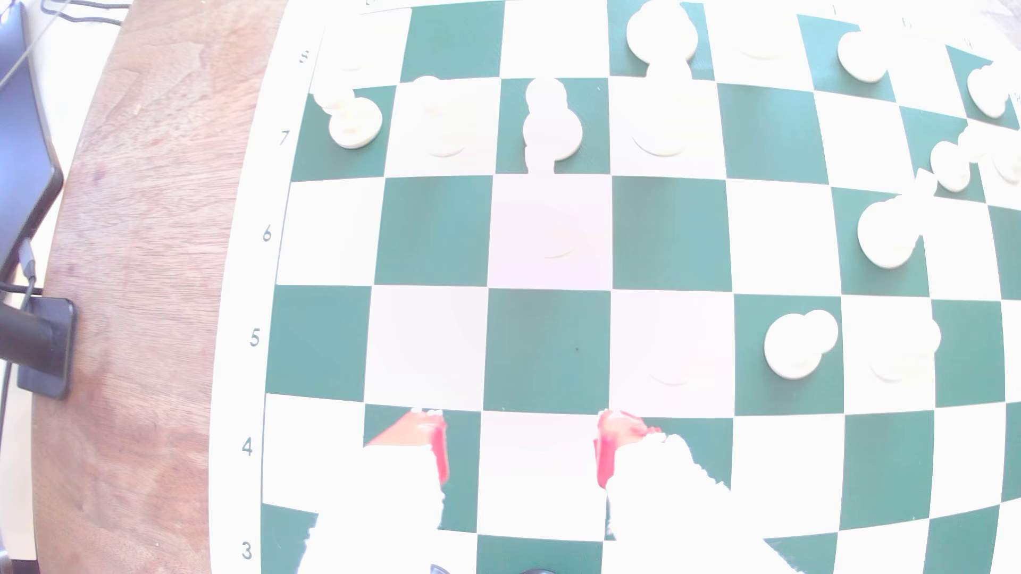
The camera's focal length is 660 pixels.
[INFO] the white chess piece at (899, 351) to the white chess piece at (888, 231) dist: 4.0 cm
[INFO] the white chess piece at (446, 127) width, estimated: 1.8 cm
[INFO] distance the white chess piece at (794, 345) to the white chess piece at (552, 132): 10.3 cm
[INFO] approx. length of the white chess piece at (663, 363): 1.6 cm
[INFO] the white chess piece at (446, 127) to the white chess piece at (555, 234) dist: 5.5 cm
